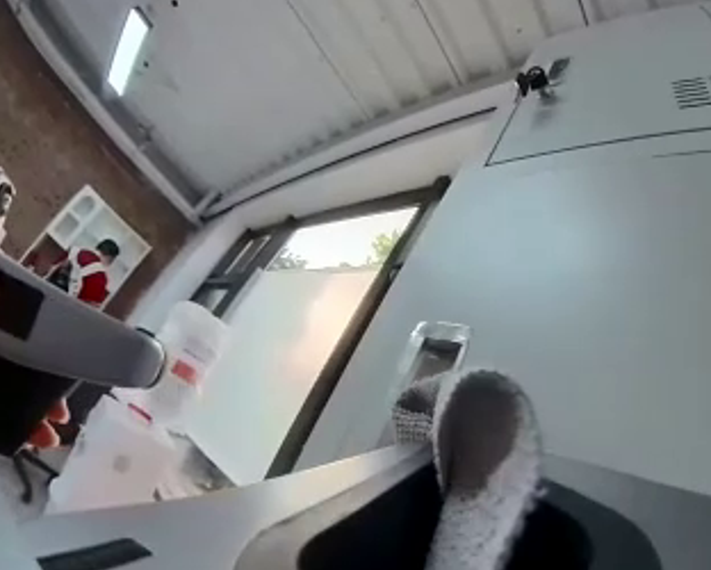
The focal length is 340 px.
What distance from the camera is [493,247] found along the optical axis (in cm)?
21.3

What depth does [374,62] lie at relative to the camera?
188.4 cm

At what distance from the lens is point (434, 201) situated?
178.9 centimetres

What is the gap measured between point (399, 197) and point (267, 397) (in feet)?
4.713

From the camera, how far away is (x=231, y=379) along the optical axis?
2.089m

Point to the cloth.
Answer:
[466,548]

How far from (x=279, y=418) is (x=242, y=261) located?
2.297 meters

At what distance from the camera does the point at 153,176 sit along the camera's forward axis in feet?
13.488

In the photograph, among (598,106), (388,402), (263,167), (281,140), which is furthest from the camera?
(263,167)

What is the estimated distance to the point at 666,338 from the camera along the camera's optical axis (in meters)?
0.105

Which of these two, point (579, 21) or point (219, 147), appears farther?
point (219, 147)

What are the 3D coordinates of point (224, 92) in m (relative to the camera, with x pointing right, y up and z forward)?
(-1.196, 1.593, 2.791)

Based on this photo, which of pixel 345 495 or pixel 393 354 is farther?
pixel 393 354

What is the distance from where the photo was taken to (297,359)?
5.784 feet

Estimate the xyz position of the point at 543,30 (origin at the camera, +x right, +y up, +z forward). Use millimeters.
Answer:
(814, 1237, 1230)

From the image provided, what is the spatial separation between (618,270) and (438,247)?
0.135m

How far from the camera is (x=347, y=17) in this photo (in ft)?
5.632

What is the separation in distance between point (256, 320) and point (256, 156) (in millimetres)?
1748
